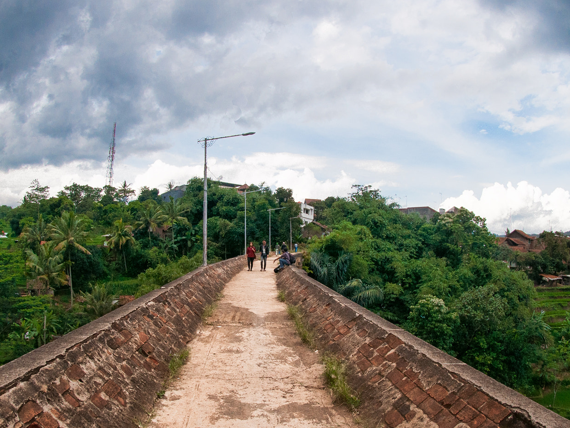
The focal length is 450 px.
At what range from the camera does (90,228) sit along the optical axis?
46384 millimetres

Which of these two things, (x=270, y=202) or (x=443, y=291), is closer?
(x=443, y=291)

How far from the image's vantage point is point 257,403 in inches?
162

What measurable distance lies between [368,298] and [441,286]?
16.9ft

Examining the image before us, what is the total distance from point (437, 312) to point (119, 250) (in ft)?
112

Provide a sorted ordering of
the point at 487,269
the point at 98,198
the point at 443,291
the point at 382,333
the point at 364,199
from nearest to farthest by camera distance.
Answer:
the point at 382,333 < the point at 443,291 < the point at 487,269 < the point at 364,199 < the point at 98,198

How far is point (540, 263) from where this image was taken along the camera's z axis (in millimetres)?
54845

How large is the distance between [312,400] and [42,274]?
3231 cm

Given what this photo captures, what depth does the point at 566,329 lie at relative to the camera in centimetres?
3280

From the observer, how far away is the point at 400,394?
3.59 m

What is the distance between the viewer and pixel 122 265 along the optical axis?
44125 mm

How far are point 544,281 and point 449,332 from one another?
4487 centimetres

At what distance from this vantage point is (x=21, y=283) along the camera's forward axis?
25.6 meters

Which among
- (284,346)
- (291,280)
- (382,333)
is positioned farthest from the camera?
(291,280)

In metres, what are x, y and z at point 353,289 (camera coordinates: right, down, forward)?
(2.12, 2.39, 14.26)

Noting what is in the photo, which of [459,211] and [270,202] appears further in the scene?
[270,202]

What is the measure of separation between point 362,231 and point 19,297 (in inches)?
711

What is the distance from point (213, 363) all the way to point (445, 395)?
9.72ft

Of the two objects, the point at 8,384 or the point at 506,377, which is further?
the point at 506,377

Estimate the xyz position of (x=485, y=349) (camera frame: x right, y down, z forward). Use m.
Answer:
(7.90, 5.41, 18.19)

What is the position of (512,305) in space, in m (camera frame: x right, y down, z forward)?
(9.82, 4.03, 20.08)

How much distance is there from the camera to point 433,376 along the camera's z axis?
340 centimetres

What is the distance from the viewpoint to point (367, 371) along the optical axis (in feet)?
14.2
